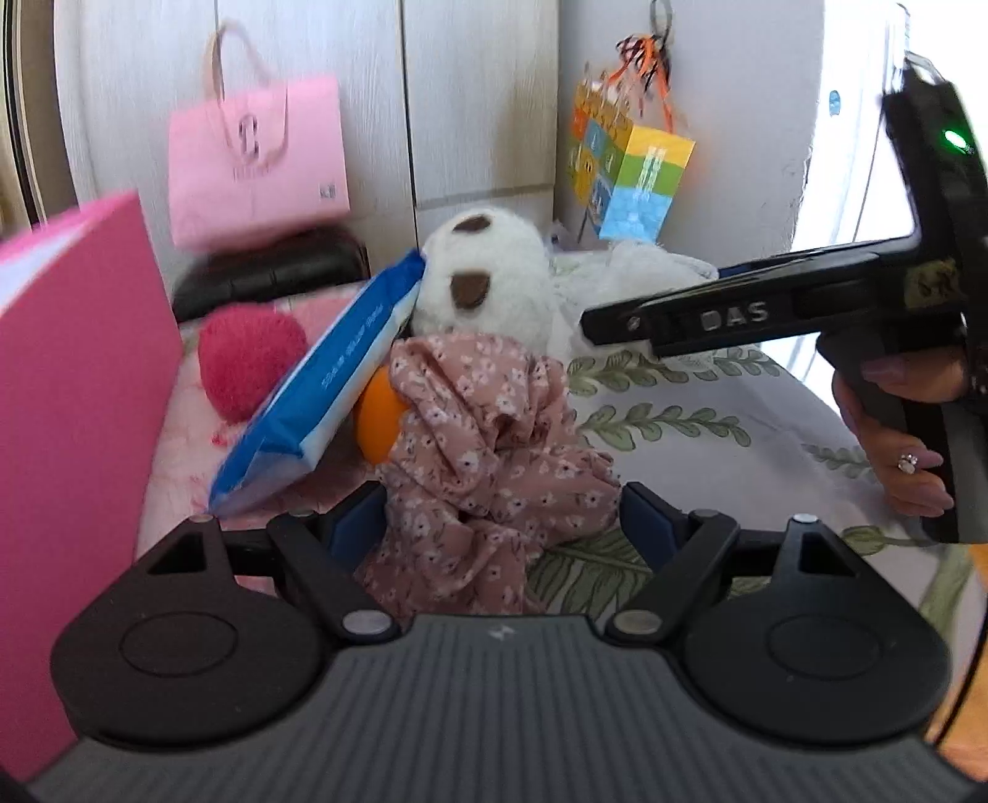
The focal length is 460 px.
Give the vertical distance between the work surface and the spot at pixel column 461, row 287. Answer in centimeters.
5.3 cm

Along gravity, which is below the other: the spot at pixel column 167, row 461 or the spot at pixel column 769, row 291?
The spot at pixel column 167, row 461

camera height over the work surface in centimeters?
14.1 cm

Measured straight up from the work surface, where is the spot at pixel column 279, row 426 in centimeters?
5.2 cm

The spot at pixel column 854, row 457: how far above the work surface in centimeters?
0.0 cm

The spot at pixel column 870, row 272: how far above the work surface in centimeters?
10.5 cm

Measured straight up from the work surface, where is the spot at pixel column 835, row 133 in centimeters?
14.1 cm

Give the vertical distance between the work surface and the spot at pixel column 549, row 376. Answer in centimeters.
4.6 cm

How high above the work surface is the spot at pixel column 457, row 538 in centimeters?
3.2 cm

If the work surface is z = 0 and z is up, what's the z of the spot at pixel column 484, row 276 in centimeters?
5.6 cm

